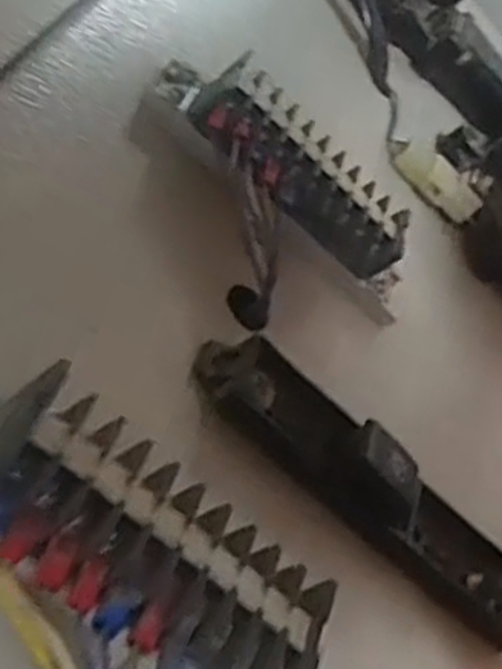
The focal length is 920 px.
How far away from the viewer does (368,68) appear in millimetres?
445

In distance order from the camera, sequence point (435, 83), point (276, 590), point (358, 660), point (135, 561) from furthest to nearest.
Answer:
point (435, 83) → point (358, 660) → point (276, 590) → point (135, 561)

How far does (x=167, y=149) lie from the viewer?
30.4 cm

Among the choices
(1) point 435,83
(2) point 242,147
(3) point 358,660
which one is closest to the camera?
(3) point 358,660

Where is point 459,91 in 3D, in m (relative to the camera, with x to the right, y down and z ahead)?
(0.114, -0.132, 0.489)

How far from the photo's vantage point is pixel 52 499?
0.625 feet

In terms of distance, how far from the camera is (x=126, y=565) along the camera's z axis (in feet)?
0.64

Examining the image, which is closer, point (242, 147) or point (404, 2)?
point (242, 147)

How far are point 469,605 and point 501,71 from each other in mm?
314

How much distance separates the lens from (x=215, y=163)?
309 millimetres

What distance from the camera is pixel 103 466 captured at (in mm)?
198

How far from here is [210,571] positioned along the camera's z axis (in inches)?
8.04

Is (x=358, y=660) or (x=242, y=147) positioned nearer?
(x=358, y=660)

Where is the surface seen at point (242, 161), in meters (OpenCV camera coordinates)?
(-0.003, -0.057, 0.302)

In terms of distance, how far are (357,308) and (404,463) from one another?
0.08m

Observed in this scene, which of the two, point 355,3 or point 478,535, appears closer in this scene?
point 478,535

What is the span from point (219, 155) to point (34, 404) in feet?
0.47

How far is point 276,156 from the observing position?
31.1cm

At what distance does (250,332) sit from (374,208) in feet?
0.24

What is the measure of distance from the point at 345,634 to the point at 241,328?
95mm

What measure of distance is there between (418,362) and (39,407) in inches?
7.99

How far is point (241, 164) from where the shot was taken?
0.994ft

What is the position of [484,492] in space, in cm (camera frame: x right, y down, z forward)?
(8.5, 5.7, 33.6)
